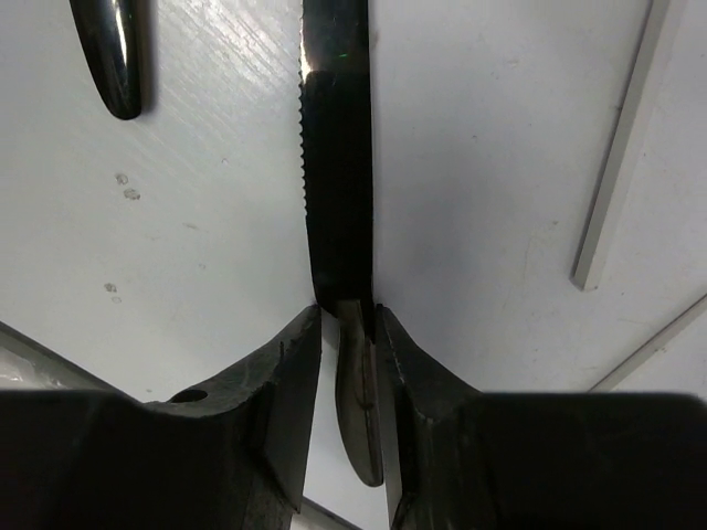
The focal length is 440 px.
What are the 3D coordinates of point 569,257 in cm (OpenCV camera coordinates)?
(6.3, -0.2, 13.3)

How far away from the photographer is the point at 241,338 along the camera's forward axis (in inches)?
6.16

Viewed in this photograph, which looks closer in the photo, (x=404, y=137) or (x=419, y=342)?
(x=404, y=137)

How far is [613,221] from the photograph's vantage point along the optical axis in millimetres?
123

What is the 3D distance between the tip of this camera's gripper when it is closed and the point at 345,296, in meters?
0.012

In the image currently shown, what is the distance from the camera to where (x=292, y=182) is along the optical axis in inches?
4.88

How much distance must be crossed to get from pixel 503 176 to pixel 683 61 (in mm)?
48

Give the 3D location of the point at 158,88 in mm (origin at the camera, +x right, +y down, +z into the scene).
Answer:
(-53, -45, 112)

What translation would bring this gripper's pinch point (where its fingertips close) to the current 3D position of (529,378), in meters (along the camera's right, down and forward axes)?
(0.067, 0.024, 0.011)

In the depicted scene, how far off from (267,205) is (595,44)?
0.094 meters

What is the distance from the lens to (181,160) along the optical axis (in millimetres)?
122

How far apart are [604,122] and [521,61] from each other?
28 mm

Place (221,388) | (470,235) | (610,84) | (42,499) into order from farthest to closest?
(470,235) → (610,84) → (221,388) → (42,499)

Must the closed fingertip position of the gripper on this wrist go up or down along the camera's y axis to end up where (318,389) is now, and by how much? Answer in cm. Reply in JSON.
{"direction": "down", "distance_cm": 3.1}

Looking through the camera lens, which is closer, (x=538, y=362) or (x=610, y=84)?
(x=610, y=84)

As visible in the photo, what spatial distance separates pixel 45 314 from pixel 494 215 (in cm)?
15.8

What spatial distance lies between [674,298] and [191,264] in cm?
15.6

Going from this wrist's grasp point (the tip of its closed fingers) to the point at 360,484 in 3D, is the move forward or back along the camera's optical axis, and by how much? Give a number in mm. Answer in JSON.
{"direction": "forward", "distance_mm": 53}

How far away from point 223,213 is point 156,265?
0.032 meters

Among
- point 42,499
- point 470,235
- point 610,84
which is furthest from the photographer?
point 470,235

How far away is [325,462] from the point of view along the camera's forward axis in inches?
7.61

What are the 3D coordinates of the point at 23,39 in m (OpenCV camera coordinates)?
(-0.084, -0.055, 0.106)

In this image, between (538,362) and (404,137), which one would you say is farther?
(538,362)

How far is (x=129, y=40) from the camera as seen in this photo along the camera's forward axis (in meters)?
0.102

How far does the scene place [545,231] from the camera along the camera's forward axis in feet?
0.420

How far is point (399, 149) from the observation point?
0.117 metres

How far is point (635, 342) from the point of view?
149 millimetres
